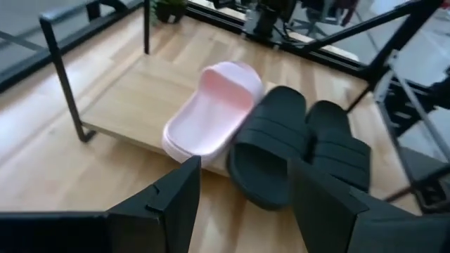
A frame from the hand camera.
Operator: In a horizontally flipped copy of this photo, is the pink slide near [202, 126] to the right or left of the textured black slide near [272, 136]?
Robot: right
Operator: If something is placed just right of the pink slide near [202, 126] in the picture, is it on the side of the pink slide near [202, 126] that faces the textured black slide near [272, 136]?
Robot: yes
